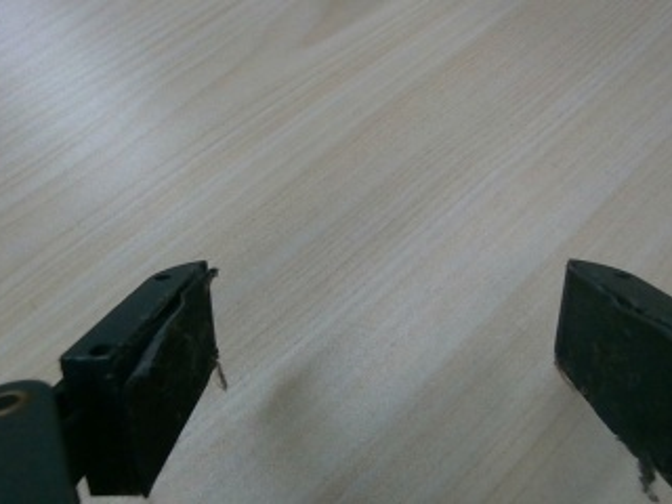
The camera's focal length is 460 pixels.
does the spot at pixel column 55, row 362 sit closer to the lens than the spot at pixel column 647, row 47 does
yep

does the spot at pixel column 74, row 299 sit closer to the lens than the spot at pixel column 242, row 374 does
nope

does the spot at pixel column 389, row 215 sit closer to the lens than the spot at pixel column 200, row 437 does
nope

How far is the spot at pixel column 345, row 250 from where the picture was taken (centimetres)? Reply in plain English.
14.7 centimeters from the camera.

The spot at pixel column 389, row 215 to the spot at pixel column 345, row 250, how far (centimetres)? Reply in plain English.
Around 1.9 centimeters, point to point.

how far away is the spot at pixel column 242, row 374 from the spot at pixel column 74, row 299
Give it in centimetres. Reply in plain English.
I get 6.7 centimeters.

